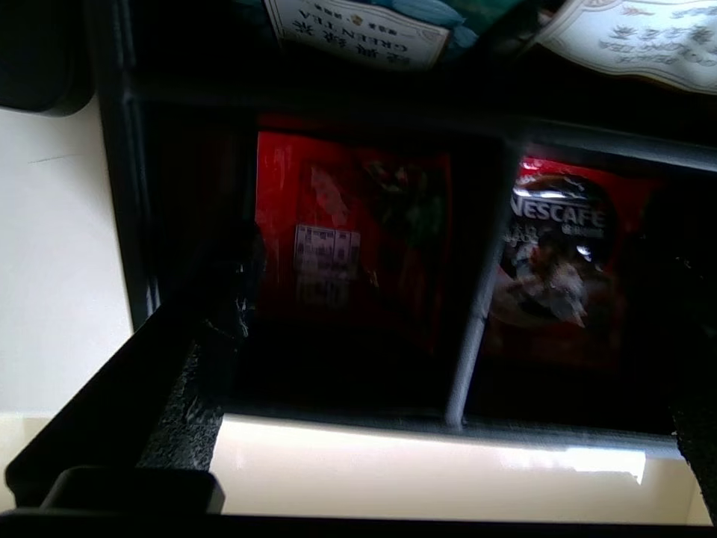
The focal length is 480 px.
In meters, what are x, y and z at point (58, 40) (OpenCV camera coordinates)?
(-0.088, -0.067, 0.147)

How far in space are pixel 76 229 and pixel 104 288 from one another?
2.2 cm

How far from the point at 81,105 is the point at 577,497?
14.14 inches

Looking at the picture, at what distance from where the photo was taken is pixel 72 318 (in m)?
0.177

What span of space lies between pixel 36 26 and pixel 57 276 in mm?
78

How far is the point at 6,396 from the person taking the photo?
0.608 ft

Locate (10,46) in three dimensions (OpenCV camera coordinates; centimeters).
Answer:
(-10.1, -6.5, 14.7)

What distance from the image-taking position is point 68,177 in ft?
0.541

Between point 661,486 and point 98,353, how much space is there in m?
0.355

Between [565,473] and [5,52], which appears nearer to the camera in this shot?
[5,52]

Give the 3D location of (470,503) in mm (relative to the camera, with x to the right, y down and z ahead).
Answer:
(78, 163, 325)

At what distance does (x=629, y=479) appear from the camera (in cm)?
31.4

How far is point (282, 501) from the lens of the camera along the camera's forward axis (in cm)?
33.0

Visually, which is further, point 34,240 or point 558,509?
point 558,509

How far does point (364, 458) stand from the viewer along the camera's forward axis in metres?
0.320

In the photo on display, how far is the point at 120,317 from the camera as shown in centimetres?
17.6

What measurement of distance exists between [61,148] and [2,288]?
0.055 metres

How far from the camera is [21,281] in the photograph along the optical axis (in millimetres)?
174

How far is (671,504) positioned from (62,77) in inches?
16.45

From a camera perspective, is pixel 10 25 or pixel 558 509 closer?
pixel 10 25

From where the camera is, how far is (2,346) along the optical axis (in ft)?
0.592
